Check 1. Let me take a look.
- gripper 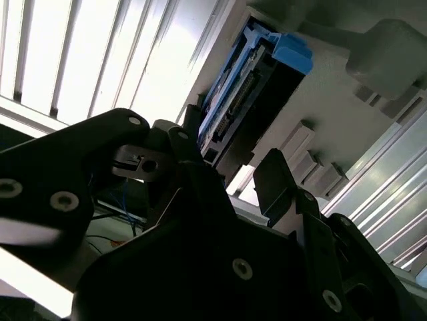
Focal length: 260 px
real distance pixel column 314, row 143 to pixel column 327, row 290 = 24.5 cm
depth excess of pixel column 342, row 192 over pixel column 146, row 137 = 23.0 cm
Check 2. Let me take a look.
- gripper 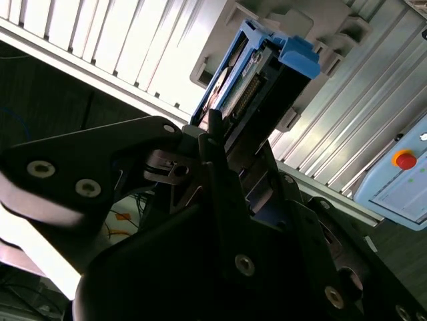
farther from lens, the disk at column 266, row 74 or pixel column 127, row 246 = The disk at column 266, row 74
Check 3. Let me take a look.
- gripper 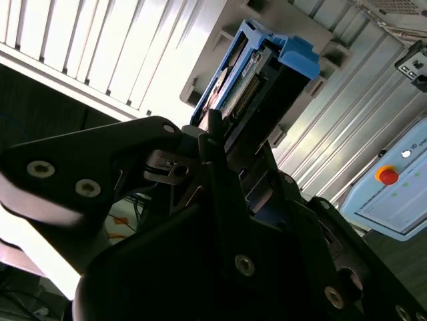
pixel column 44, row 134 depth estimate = 145.1 cm
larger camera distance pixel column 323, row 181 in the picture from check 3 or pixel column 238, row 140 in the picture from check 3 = Pixel column 323, row 181 in the picture from check 3
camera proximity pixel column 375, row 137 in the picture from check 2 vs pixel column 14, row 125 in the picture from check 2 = Pixel column 375, row 137 in the picture from check 2
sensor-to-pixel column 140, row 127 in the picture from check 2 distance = 10.6 cm
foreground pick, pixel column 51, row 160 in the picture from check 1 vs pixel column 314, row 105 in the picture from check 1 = Pixel column 51, row 160 in the picture from check 1
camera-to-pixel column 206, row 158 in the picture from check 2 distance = 10.5 cm
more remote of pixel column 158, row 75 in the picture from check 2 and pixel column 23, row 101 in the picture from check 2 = Pixel column 23, row 101 in the picture from check 2
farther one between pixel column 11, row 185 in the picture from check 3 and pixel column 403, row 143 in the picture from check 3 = Pixel column 403, row 143 in the picture from check 3
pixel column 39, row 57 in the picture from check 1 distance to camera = 26.7 cm
